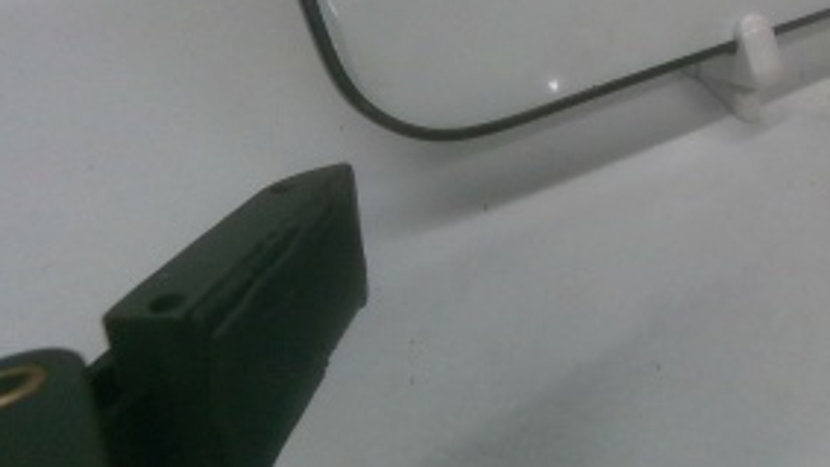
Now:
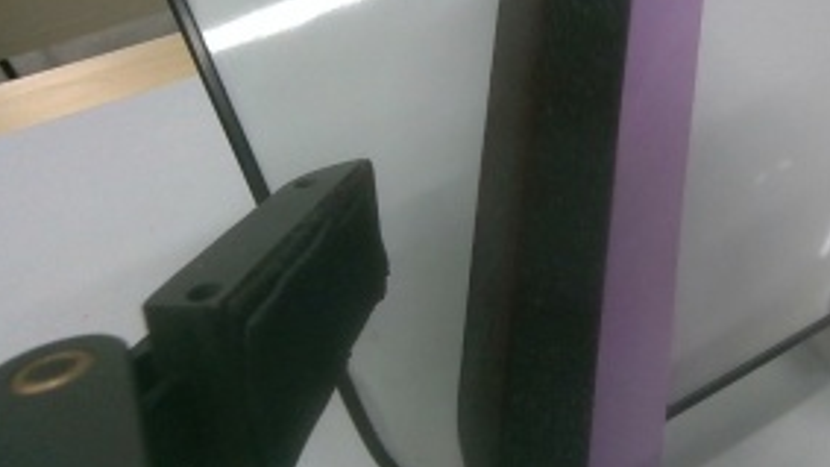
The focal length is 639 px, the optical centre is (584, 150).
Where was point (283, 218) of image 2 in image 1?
on the gripper
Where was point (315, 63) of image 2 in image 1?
out of view
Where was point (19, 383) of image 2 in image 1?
on the gripper
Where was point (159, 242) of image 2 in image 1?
out of view
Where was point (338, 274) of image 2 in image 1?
on the gripper
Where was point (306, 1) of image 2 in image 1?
out of view
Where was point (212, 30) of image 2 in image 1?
out of view
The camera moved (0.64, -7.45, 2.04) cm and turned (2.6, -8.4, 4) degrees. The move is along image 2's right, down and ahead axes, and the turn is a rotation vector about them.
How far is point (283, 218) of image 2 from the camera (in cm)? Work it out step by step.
In image 1: it moves with the camera, so can't triangulate
Estimated depth ~ 7.7 cm
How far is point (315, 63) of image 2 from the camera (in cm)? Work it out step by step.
In image 1: out of view, so can't triangulate
Estimated depth ~ 13.5 cm
